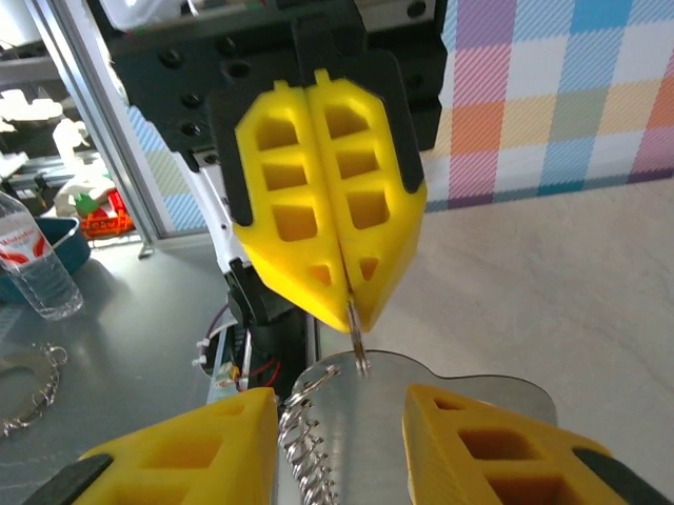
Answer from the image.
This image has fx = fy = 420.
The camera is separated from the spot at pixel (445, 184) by 0.768 meters.
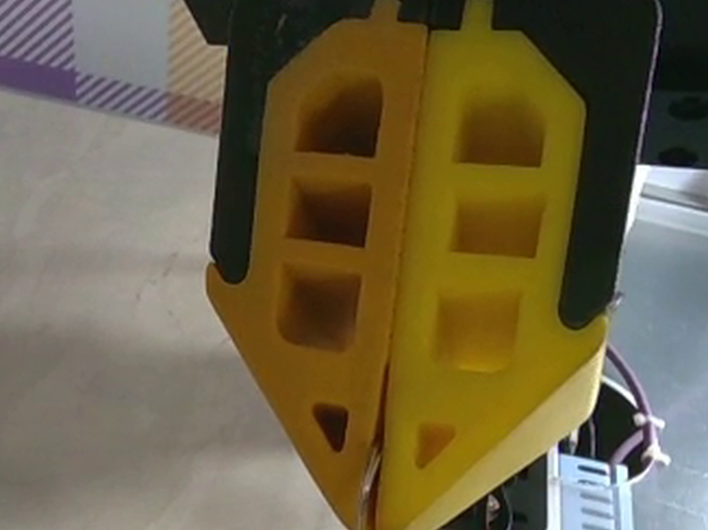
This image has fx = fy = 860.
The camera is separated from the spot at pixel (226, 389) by 0.505 meters.
